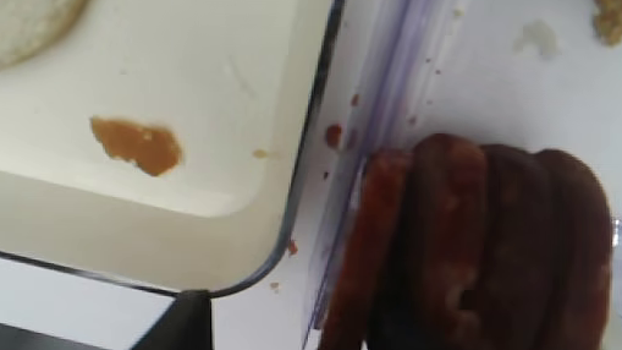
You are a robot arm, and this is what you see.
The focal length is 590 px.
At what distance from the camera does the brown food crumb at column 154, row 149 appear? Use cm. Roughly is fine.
Roughly 17 centimetres from the viewpoint.

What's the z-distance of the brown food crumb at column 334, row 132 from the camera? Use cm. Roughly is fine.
The depth is 16 centimetres.

